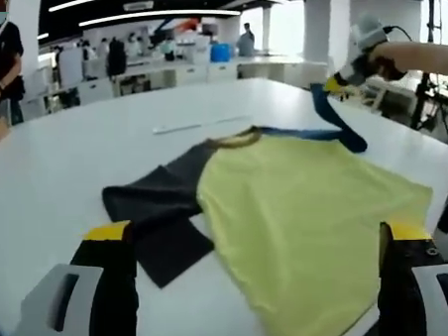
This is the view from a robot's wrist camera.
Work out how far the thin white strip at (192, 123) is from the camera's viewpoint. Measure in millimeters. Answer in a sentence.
The thin white strip at (192, 123) is at a depth of 592 millimeters.
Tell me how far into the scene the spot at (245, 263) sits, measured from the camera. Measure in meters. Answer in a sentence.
In this image, the depth of the spot at (245, 263) is roughly 0.224 meters.
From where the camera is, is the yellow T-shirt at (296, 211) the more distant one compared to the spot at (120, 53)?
No.
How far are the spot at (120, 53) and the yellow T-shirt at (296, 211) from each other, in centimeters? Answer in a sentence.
In the real scene, the spot at (120, 53) and the yellow T-shirt at (296, 211) are separated by 239.2 centimeters, point to point.
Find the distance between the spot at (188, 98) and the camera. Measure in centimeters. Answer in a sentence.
Seen from the camera, the spot at (188, 98) lies at a depth of 84.9 centimeters.
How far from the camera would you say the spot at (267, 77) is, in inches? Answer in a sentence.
Along the camera's viewing axis, the spot at (267, 77) is 111.6 inches out.
